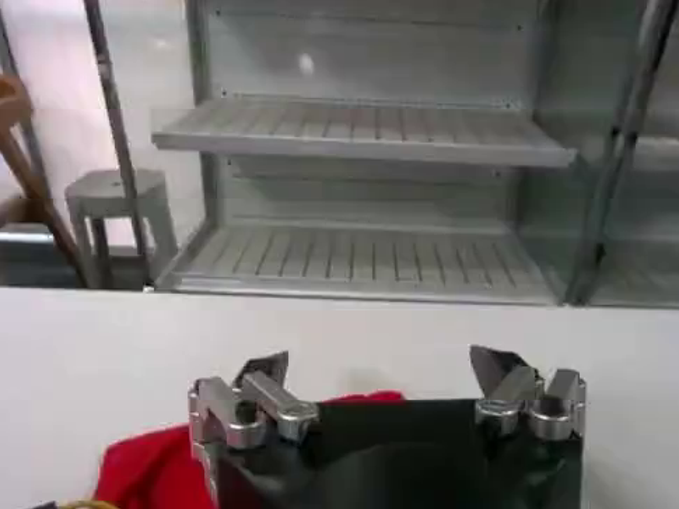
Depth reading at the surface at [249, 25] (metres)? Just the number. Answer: 1.22
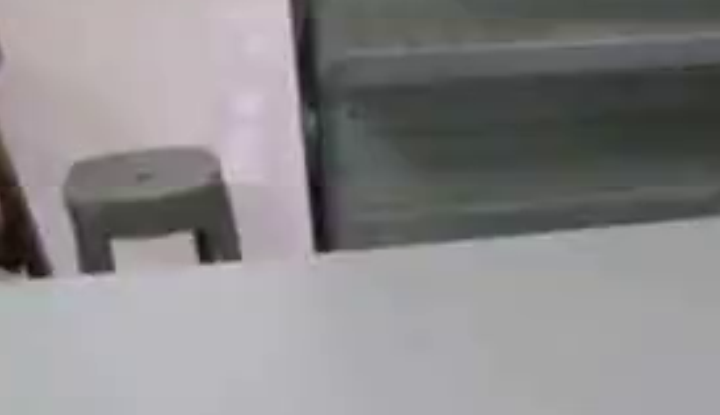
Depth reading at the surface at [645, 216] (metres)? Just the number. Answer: 1.52
